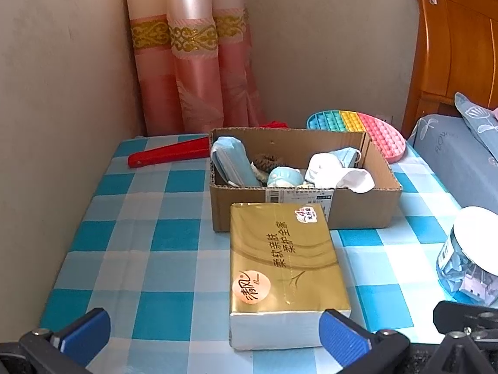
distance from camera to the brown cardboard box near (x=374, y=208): 346 millimetres.
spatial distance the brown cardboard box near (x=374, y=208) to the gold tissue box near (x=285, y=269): 170 millimetres.
